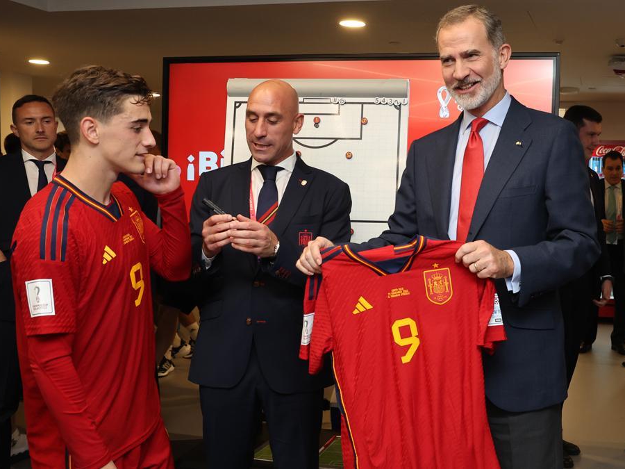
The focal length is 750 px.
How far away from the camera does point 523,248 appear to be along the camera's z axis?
192 centimetres

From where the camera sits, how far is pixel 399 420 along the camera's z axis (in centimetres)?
206

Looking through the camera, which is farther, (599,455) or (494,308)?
(599,455)

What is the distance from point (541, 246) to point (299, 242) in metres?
0.87

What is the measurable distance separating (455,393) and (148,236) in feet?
3.47

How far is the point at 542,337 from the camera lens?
6.64ft

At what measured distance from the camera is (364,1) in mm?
5540

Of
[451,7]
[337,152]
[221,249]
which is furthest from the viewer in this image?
[451,7]

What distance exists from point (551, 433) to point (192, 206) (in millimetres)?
1433

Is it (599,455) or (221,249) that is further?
(599,455)

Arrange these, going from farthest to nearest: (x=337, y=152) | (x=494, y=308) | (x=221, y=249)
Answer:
1. (x=337, y=152)
2. (x=221, y=249)
3. (x=494, y=308)

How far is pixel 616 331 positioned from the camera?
24.4 feet

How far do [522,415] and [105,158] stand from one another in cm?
133

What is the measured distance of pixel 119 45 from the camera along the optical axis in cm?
763

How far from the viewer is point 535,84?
3559 mm

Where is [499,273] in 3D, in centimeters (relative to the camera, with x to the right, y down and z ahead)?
(47, 10, 187)

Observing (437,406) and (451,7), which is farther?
(451,7)

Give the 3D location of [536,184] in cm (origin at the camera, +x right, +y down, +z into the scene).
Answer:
(60, -13, 199)

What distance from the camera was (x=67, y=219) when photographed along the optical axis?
6.28 ft

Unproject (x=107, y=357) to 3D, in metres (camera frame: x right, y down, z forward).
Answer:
(-0.54, 0.33, 2.01)

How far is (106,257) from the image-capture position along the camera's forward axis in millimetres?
2004

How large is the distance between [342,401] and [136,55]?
6.85 metres

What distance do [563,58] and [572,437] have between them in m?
4.45
